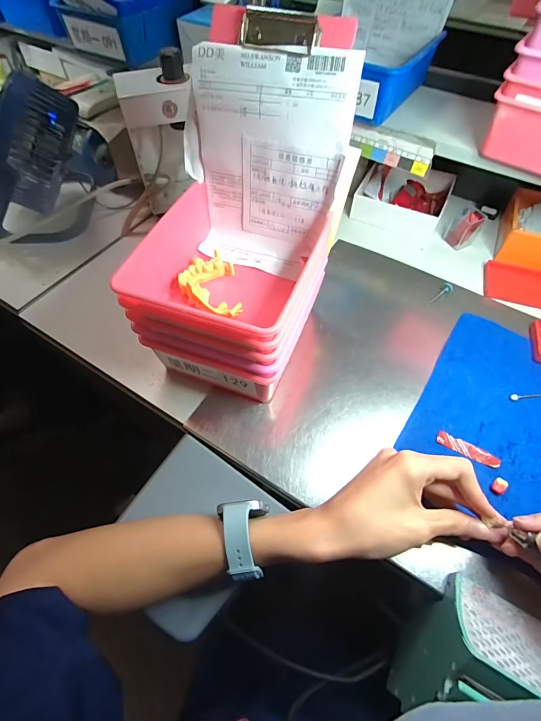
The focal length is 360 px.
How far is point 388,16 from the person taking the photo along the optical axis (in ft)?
1.685

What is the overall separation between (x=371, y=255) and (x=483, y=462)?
36.9cm

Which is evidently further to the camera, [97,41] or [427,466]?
[97,41]

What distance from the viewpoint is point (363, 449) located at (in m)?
0.377

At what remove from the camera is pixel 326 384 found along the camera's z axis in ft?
1.363

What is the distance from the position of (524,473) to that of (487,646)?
16.7cm

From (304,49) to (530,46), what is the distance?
230mm

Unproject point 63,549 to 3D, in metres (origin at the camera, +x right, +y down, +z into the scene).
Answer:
(-0.167, 0.152, 0.293)

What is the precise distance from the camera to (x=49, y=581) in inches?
10.98

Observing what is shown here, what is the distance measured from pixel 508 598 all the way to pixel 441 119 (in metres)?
0.568

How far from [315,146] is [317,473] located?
1.016ft

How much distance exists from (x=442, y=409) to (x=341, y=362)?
12.0 centimetres

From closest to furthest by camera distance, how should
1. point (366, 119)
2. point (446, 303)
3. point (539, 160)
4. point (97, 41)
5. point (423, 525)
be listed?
point (423, 525), point (539, 160), point (366, 119), point (446, 303), point (97, 41)

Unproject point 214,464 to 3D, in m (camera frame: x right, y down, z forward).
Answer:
(-0.058, 0.108, 0.378)

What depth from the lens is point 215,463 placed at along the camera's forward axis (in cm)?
37.8

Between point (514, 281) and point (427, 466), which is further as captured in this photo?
point (514, 281)

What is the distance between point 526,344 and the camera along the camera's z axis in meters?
0.447

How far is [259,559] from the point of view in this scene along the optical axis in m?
0.282

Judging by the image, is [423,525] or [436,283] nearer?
[423,525]

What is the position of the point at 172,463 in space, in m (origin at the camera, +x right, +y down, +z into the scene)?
(-0.101, 0.106, 0.376)

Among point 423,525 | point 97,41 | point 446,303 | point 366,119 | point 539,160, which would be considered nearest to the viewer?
point 423,525

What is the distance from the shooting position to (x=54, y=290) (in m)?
0.506

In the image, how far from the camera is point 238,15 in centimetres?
30.7
